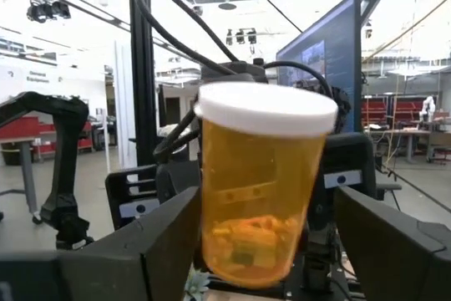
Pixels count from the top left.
Input: Exercise: find the lateral displacement from the fingertips to the white cap seen at column 260, row 109.
Output: left: 0.5 cm
Input: Based on the hand-eye camera, up or down to aim at the white cap seen at column 260, row 109?
A) up
B) down
Output: A
